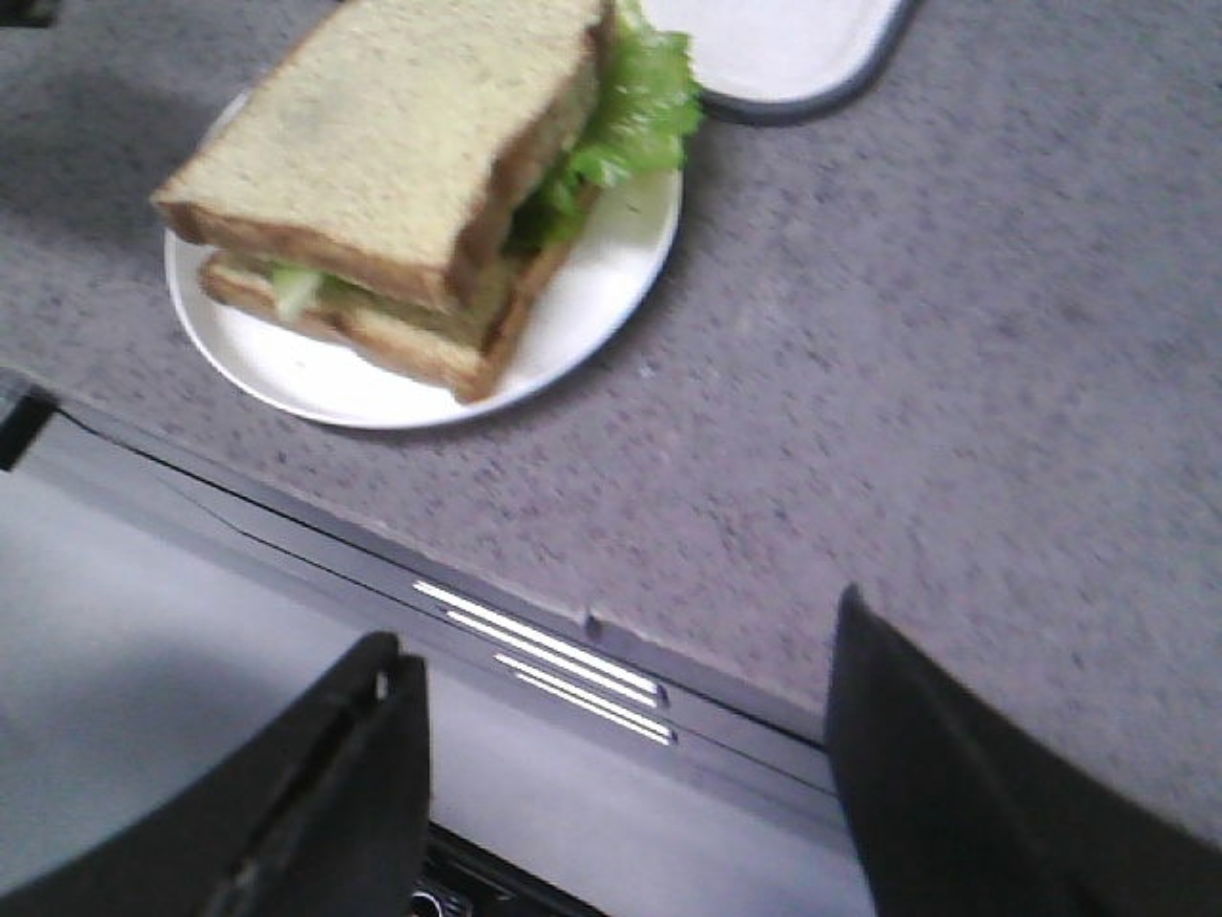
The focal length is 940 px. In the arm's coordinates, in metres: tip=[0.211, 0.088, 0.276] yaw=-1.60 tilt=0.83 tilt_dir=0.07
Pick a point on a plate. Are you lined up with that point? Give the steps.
Plate: at (308, 377)
Spot straight below the gripper: (727, 884)
Error right in the picture ≈ -0.124 m
Error up in the picture ≈ 0.143 m
Picture right, in the arm's axes = (cos(yaw), sin(yaw)) = (cos(-1.60), sin(-1.60)) = (-0.029, -1.000)
Picture up, in the arm's axes = (-sin(yaw), cos(yaw)) = (1.000, -0.029)
Move = error right × picture right + error up × picture up = -0.124 × (-0.029, -1.000) + 0.143 × (1.000, -0.029) = (0.147, 0.120) m
Target = tip + move = (0.211, 0.088) + (0.147, 0.120) = (0.358, 0.208) m
Distance to move = √(0.147² + 0.120²) = 0.190 m
Lined up (within 0.02 m)? 0.190 ≥ 0.02, so no
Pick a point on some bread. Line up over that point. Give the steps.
Bread: at (379, 161)
Spot straight below the gripper: (727, 884)
Error right in the picture ≈ -0.080 m
Error up in the picture ≈ 0.179 m
Picture right, in the arm's axes = (cos(yaw), sin(yaw)) = (cos(-1.60), sin(-1.60)) = (-0.029, -1.000)
Picture up, in the arm's axes = (-sin(yaw), cos(yaw)) = (1.000, -0.029)
Move = error right × picture right + error up × picture up = -0.080 × (-0.029, -1.000) + 0.179 × (1.000, -0.029) = (0.181, 0.075) m
Target = tip + move = (0.211, 0.088) + (0.181, 0.075) = (0.392, 0.163) m
Distance to move = √(0.181² + 0.075²) = 0.196 m
Already lined up (within 0.02 m)? 0.196 ≥ 0.02, so no
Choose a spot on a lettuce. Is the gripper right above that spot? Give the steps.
Lettuce: at (642, 119)
Spot straight below the gripper: (727, 884)
Error right in the picture ≈ -0.002 m
Error up in the picture ≈ 0.211 m
Picture right, in the arm's axes = (cos(yaw), sin(yaw)) = (cos(-1.60), sin(-1.60)) = (-0.029, -1.000)
Picture up, in the arm's axes = (-sin(yaw), cos(yaw)) = (1.000, -0.029)
Move = error right × picture right + error up × picture up = -0.002 × (-0.029, -1.000) + 0.211 × (1.000, -0.029) = (0.211, -0.004) m
Target = tip + move = (0.211, 0.088) + (0.211, -0.004) = (0.422, 0.084) m
Distance to move = √(0.211² + (-0.004)²) = 0.211 m
Lined up (within 0.02 m)? 0.211 ≥ 0.02, so no
